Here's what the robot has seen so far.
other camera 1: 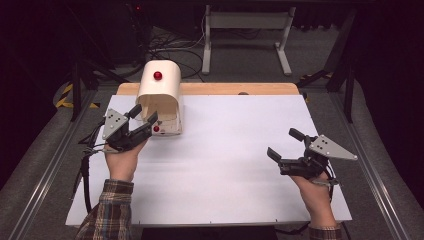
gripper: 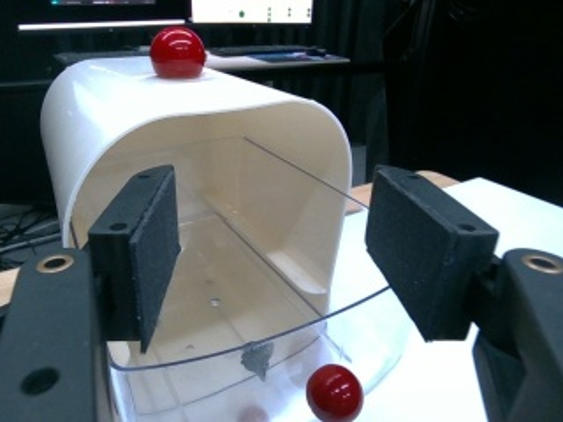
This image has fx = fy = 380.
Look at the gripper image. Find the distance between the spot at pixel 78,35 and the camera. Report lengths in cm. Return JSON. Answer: {"value_cm": 138.6}
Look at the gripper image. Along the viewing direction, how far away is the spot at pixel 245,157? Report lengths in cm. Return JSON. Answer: {"value_cm": 26.3}
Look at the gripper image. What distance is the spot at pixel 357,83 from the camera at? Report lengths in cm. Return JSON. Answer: {"value_cm": 264.8}
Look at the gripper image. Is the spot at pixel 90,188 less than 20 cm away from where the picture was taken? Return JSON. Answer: {"value": false}
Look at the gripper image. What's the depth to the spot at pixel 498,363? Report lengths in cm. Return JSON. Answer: {"value_cm": 7.5}
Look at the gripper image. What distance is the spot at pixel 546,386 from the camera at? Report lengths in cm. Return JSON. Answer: {"value_cm": 5.7}
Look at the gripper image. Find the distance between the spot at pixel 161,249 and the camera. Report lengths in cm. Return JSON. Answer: {"value_cm": 9.2}
